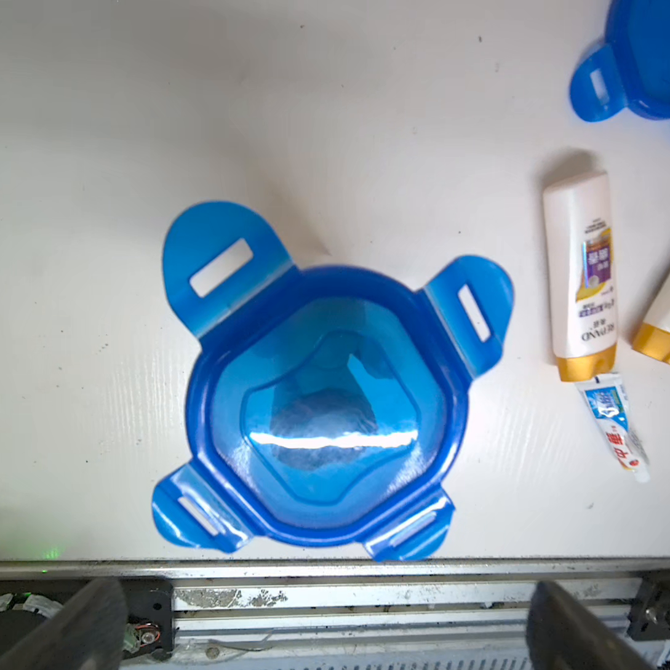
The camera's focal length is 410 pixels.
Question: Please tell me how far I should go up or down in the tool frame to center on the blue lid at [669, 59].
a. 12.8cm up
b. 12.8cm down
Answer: a.

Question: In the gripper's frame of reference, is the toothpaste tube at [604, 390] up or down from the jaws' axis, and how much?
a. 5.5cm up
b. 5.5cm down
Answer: b.

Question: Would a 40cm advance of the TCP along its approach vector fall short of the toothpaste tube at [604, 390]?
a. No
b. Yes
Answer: a.

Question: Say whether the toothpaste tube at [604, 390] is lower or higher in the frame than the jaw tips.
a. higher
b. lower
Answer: a.

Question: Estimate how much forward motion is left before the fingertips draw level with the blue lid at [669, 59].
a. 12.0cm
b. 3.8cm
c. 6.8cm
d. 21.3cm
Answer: d.

